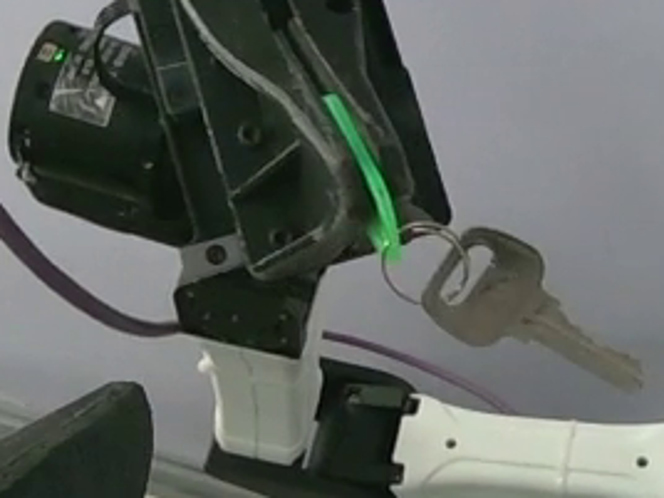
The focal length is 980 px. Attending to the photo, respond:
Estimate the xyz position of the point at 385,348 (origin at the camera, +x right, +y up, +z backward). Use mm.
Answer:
(47, -84, -824)

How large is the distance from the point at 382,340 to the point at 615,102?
28.3 cm

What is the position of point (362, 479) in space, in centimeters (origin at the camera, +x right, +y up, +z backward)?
(2.0, -14.4, -60.9)

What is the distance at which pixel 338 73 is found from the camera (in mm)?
242

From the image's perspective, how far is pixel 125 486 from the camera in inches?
5.49

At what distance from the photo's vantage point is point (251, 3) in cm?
27.0

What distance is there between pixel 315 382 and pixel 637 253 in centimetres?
38.9

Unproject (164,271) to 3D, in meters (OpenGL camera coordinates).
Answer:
(-0.134, -0.019, -0.821)

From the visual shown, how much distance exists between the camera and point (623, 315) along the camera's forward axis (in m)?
0.84

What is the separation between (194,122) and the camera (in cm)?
29.0

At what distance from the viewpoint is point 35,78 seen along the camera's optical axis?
0.36 m

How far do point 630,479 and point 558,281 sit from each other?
29.7cm

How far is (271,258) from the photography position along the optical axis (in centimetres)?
26.2

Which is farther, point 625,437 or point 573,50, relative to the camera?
point 573,50

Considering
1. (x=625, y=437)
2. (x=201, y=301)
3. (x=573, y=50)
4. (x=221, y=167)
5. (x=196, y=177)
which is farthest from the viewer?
(x=573, y=50)

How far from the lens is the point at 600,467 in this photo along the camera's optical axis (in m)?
0.57

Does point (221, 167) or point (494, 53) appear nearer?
point (221, 167)

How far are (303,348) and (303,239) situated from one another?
8.76 inches

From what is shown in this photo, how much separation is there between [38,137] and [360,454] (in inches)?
12.97

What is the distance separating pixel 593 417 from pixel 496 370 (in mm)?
105

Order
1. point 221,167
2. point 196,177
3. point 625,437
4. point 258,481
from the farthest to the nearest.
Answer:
point 258,481 → point 625,437 → point 196,177 → point 221,167

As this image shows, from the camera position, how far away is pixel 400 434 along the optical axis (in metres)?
0.62
